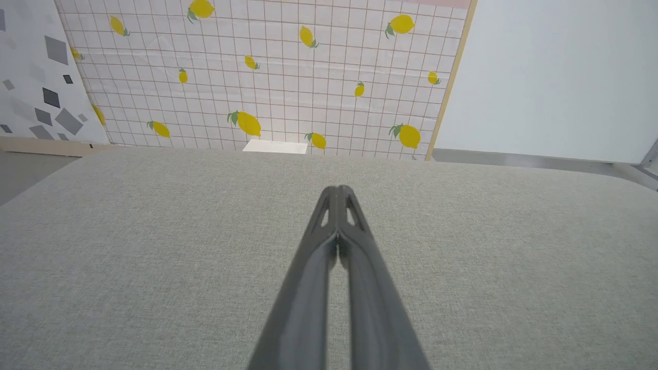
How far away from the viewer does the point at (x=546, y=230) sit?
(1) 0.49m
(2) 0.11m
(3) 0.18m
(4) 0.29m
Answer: (4)
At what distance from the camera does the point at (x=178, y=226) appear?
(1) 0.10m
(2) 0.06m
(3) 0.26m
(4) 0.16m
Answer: (3)
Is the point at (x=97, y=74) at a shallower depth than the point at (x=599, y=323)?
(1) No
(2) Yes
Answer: (1)
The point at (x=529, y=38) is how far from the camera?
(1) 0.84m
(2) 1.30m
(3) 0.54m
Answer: (1)
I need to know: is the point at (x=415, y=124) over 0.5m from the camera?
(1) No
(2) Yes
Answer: (2)
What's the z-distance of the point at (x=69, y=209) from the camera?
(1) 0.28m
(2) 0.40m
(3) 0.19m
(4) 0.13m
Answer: (1)
